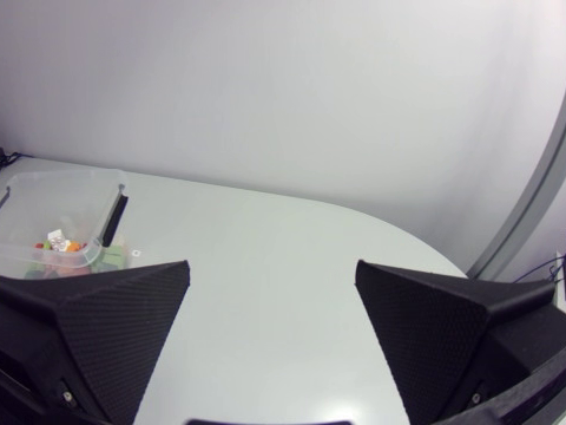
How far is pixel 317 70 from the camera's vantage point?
480 millimetres

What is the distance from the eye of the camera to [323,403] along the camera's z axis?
0.31 m

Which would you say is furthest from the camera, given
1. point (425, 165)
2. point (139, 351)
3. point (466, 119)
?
point (425, 165)

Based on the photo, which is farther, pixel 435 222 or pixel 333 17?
pixel 435 222

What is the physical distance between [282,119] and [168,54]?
0.971 ft

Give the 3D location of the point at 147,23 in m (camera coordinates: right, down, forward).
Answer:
(-0.287, -0.401, 0.412)

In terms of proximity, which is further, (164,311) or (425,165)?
(425,165)

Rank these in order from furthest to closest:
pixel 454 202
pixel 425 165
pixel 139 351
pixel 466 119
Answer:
pixel 454 202, pixel 425 165, pixel 466 119, pixel 139 351

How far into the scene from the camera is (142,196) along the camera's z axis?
599 mm

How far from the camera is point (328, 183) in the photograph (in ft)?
2.17

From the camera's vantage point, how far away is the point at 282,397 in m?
0.32

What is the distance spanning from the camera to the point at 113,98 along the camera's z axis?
1.754ft

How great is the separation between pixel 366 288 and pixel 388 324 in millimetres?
20

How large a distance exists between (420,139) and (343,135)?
0.19 m

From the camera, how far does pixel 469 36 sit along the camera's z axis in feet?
1.22

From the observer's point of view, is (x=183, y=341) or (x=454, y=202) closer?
(x=183, y=341)

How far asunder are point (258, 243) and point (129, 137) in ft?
1.48

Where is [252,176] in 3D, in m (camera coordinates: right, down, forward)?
(-0.075, -0.090, 0.667)

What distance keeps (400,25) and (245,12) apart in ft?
1.00

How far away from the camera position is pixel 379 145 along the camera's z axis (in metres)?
0.58

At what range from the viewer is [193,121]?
0.57 metres

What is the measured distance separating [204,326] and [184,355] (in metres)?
0.06

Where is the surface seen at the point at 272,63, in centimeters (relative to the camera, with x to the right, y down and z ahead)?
(-1.9, -29.7, 47.6)
